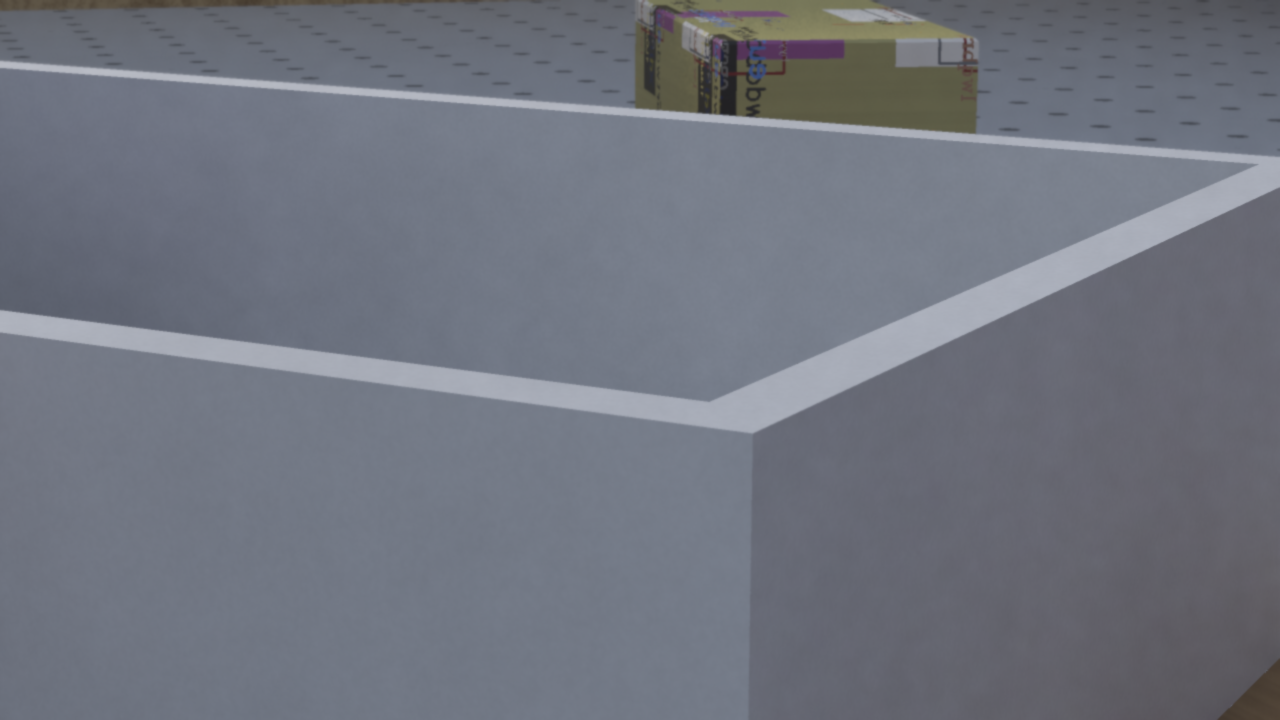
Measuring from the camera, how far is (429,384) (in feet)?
0.89

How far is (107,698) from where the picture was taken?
29.5cm

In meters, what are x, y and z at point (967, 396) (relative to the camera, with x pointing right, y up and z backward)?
(0.035, -0.004, -0.298)

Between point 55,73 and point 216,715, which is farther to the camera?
point 55,73

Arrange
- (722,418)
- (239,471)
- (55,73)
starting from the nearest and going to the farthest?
(722,418), (239,471), (55,73)

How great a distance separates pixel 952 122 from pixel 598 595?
1.380 ft

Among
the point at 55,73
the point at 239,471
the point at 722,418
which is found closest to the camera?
the point at 722,418

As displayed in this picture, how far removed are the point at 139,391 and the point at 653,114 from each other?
200 millimetres

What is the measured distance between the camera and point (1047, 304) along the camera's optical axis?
0.32 m

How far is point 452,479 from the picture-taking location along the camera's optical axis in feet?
0.88

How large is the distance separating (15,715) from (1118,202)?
202 mm

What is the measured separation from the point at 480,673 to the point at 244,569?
29 millimetres

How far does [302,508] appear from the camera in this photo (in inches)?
10.93

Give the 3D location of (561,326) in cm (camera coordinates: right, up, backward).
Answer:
(-1.4, 0.6, -48.4)

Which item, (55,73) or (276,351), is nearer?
(276,351)

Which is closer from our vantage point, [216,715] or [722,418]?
[722,418]

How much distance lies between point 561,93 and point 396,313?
635 mm

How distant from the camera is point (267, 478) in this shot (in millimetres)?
279

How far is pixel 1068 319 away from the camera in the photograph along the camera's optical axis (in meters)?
0.32

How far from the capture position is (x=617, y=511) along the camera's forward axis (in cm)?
26.0

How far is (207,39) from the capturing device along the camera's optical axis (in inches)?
52.31

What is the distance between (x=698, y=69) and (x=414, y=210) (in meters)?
0.20

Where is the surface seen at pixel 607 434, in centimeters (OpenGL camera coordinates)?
(-0.3, -0.7, -25.9)
